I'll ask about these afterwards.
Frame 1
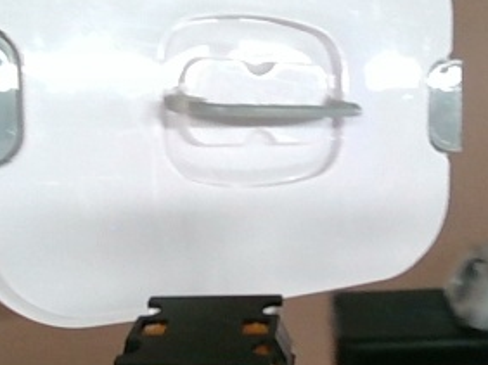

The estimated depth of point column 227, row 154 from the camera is 384 mm.
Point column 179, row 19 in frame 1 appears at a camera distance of 363 mm.
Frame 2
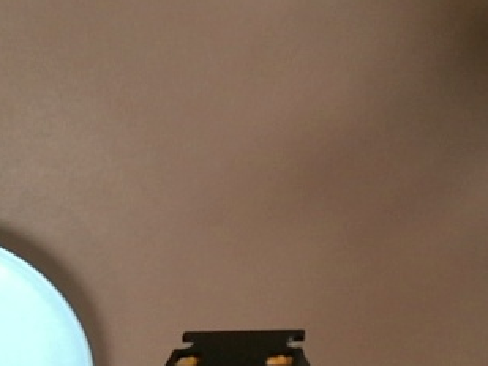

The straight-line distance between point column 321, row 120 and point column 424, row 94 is 65 mm.
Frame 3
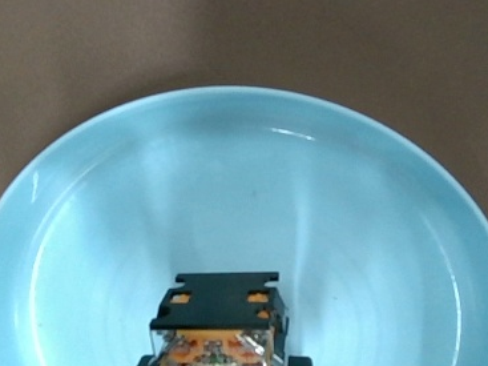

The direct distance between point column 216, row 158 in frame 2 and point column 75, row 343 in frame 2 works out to 143 mm.
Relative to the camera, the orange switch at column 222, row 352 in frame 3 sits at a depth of 130 mm.
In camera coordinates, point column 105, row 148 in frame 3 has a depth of 163 mm.
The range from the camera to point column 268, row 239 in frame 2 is 382 mm.
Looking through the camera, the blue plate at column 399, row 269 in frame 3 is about 169 mm away.
